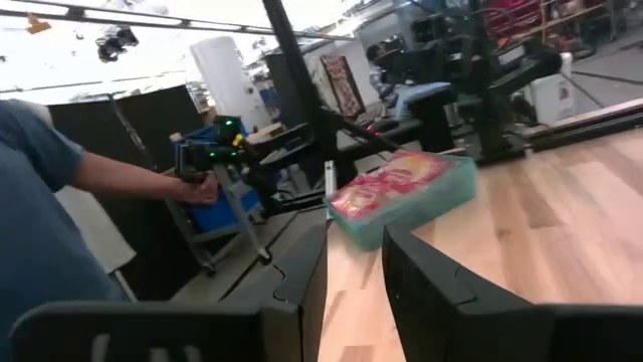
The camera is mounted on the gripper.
How long is the bags seen at (394, 178), measured along its longest visible side?
25.7 centimeters.
depth of the bags seen at (394, 178)
62.1 centimeters.
How far is the basket seen at (427, 209) from where the picture was taken?
56.5 centimeters.
